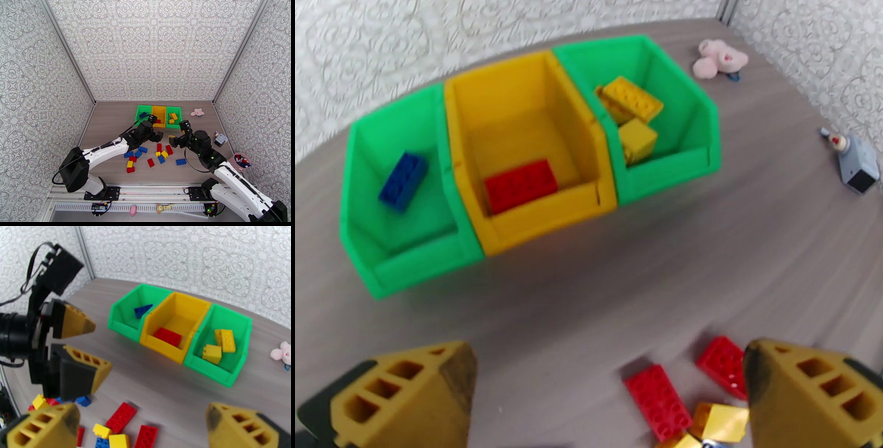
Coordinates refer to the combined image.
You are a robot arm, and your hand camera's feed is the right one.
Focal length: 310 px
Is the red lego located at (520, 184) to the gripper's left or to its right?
Compared with the jaws, the red lego located at (520, 184) is off to the left.

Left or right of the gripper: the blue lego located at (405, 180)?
Measured against the claw, the blue lego located at (405, 180) lies left.

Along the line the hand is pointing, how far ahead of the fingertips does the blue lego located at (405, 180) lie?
The axial distance from the jaws to the blue lego located at (405, 180) is 19.4 cm.

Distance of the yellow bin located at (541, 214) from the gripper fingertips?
The distance from the fingertips to the yellow bin located at (541, 214) is 16.9 cm.

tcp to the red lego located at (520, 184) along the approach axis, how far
Ignoring sideways offset, the red lego located at (520, 184) is ahead of the fingertips along the gripper's axis by 19.7 cm.

